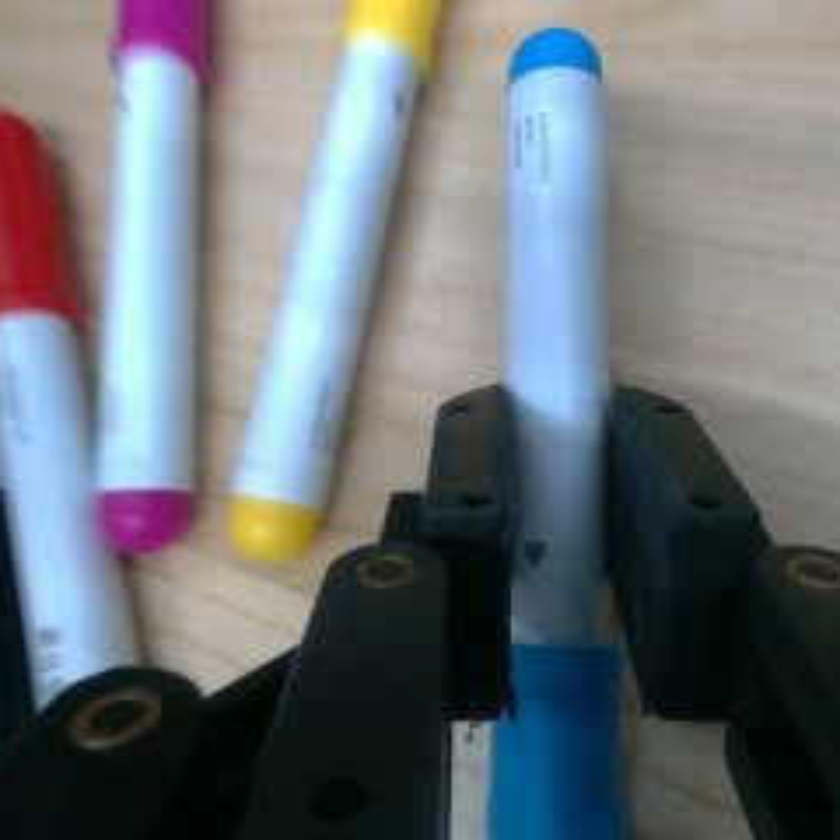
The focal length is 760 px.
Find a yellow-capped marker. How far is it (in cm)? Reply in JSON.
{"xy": [295, 428], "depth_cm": 12.2}
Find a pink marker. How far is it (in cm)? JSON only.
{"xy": [145, 407], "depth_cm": 12.7}
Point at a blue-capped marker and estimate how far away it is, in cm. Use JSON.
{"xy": [551, 796], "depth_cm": 8.5}
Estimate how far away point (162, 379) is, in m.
0.129
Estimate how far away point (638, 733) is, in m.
0.115
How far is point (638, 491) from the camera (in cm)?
8.5
